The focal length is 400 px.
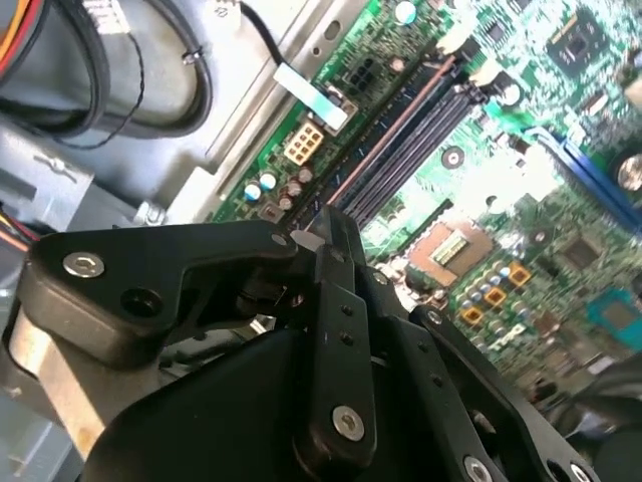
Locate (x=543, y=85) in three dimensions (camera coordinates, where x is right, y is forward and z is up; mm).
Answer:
(108, 189, 75)

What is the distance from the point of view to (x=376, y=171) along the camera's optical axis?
0.202 metres

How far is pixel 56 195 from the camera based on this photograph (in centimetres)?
16.1

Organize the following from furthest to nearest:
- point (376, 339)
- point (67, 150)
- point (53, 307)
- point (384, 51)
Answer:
point (67, 150), point (384, 51), point (376, 339), point (53, 307)

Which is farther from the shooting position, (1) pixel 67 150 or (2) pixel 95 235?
(1) pixel 67 150

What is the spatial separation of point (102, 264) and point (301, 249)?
0.061 meters

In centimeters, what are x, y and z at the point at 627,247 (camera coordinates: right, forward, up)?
(18.4, 23.5, -0.4)

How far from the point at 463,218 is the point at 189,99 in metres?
0.159

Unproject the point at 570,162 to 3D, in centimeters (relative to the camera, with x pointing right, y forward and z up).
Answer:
(12.6, 19.8, 3.9)

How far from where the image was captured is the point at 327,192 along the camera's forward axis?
18.6 cm

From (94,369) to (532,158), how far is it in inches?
8.42

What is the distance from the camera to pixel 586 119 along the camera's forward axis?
0.199 metres

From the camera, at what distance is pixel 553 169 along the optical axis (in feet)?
0.688

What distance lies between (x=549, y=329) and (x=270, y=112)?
225 mm

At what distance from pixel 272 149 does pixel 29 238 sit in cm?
13.1

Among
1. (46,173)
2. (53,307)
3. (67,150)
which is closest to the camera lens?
(53,307)

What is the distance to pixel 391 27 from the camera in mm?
175

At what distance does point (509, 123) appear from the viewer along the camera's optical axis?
197mm

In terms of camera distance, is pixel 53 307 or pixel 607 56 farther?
pixel 607 56

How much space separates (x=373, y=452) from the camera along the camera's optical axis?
61 mm

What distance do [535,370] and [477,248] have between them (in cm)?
11.6

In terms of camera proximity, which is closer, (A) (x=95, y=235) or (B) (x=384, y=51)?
(A) (x=95, y=235)

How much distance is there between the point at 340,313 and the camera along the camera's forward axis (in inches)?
3.52
